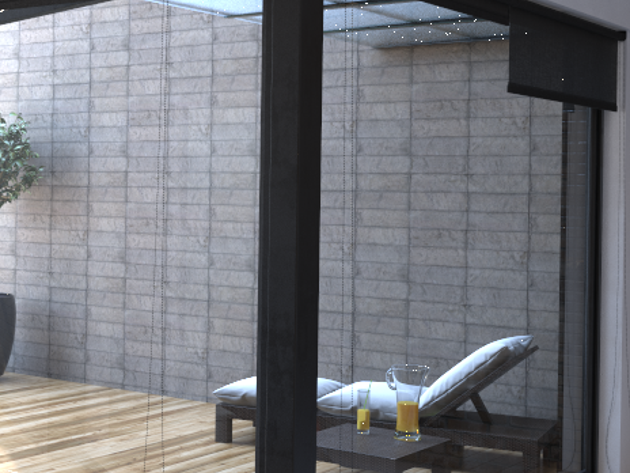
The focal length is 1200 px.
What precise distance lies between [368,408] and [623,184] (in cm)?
226

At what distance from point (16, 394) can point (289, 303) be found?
1819 mm

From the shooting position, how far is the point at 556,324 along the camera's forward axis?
5401 mm

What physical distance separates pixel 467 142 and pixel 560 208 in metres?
0.99

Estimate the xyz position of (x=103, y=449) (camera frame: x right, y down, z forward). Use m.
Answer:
(-0.77, 0.78, 4.37)

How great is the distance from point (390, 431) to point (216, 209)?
97cm

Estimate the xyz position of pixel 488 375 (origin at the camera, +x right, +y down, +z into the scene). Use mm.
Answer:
(662, 536, 4800)

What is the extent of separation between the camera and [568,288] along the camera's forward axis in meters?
5.52

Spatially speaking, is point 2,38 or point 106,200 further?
point 2,38

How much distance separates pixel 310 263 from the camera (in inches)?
141

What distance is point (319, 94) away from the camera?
3.60 m

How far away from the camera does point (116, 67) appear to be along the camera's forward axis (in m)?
4.28

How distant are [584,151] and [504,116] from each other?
92cm

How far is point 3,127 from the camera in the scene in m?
4.95

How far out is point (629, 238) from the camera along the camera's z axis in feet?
19.0

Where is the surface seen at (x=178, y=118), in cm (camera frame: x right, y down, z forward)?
(-45, -39, 399)

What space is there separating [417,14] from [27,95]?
1633 millimetres

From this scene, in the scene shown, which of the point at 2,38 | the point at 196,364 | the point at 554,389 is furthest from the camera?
the point at 554,389

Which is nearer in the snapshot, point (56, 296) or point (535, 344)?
point (56, 296)

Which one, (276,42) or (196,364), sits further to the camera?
(196,364)

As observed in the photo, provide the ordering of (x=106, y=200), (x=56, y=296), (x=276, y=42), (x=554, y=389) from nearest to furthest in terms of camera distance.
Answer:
(x=276, y=42)
(x=106, y=200)
(x=56, y=296)
(x=554, y=389)

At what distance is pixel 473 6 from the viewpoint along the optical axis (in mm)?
4342

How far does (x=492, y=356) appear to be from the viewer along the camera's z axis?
190 inches
